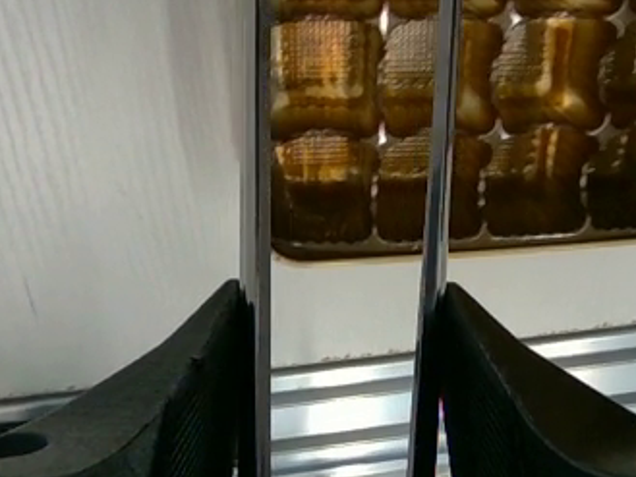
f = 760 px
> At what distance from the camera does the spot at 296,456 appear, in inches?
15.8 inches.
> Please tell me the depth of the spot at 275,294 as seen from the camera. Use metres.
0.359 metres.
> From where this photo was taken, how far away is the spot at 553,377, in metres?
0.096 metres.
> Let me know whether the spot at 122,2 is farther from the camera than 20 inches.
No.
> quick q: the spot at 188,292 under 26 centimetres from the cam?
No.
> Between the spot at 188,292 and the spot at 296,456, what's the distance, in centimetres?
11.2 centimetres.
